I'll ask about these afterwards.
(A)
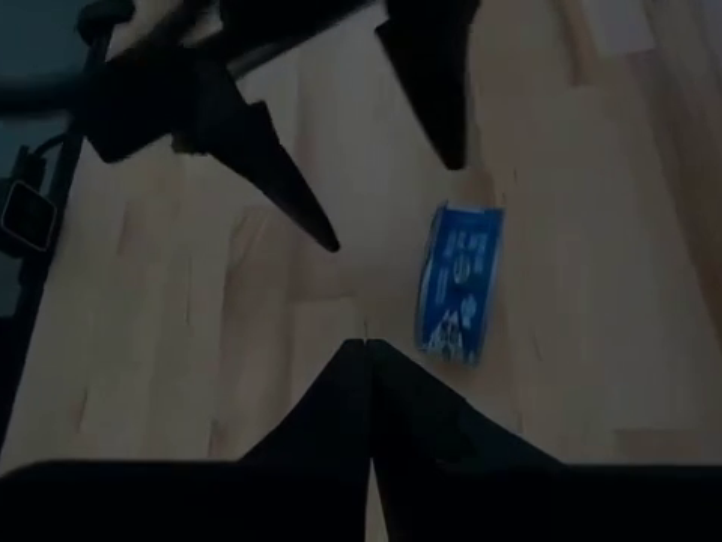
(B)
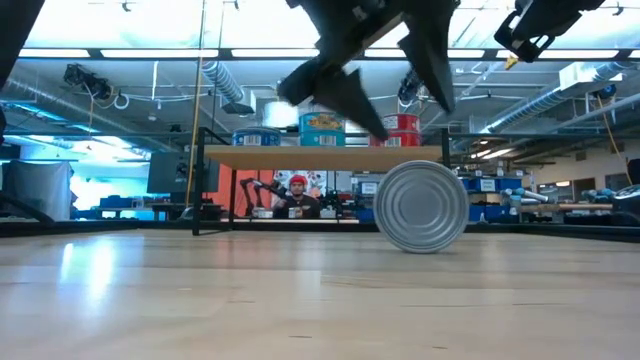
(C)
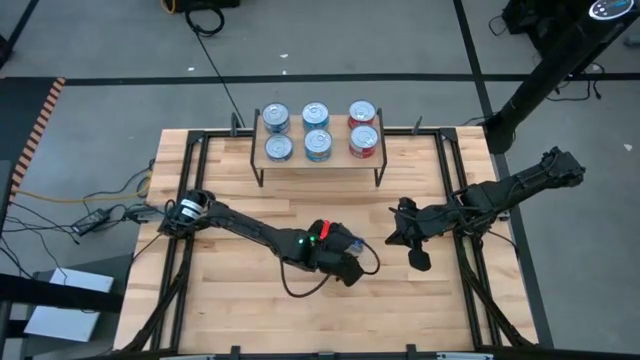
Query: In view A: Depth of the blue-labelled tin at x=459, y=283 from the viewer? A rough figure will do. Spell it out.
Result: Twenty-four centimetres.
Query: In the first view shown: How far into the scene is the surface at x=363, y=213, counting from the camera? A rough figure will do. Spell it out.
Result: Thirty-five centimetres.
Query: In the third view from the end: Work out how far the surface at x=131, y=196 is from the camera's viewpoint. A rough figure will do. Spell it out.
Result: Thirty-eight centimetres.
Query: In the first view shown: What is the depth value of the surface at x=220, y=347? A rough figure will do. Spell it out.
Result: Thirty-two centimetres.
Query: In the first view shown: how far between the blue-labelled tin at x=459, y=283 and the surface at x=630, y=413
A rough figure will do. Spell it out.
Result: Thirteen centimetres.
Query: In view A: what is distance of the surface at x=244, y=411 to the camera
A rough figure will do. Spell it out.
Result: Thirty centimetres.
